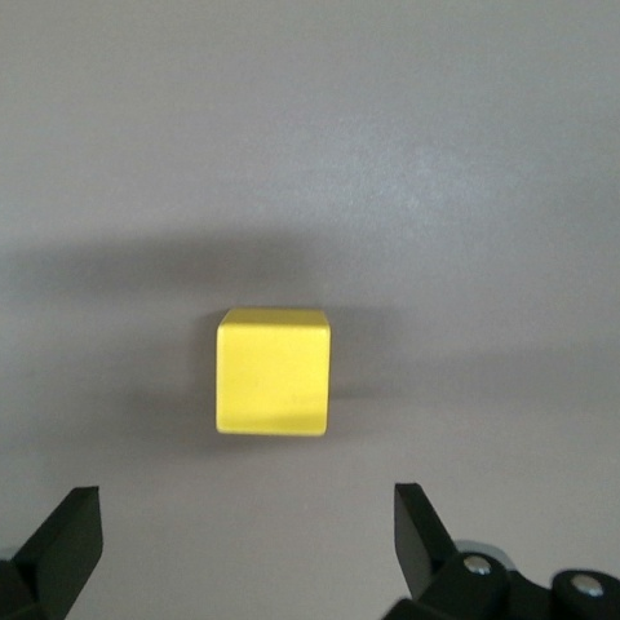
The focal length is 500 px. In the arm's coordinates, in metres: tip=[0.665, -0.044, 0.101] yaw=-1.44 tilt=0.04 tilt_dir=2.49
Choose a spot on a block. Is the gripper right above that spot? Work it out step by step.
Block: pixel (270, 373)
Where the gripper would land: (259, 424)
Error right in the image ≈ 0.005 m
Error up in the image ≈ 0.024 m
Image right, in the arm's axes = (cos(yaw), sin(yaw)) = (cos(-1.44), sin(-1.44)) = (0.130, -0.991)
Image up, in the arm's axes = (-sin(yaw), cos(yaw)) = (0.991, 0.130)
Move = error right · image right + error up · image up = 0.005 · (0.130, -0.991) + 0.024 · (0.991, 0.130) = (0.024, -0.002) m
Target = tip + move = (0.665, -0.044) + (0.024, -0.002) = (0.689, -0.046) m
Distance to move = √(0.024² + (-0.002)²) = 0.024 m
Lined up (within 0.02 m)? 0.024 ≥ 0.02, so no
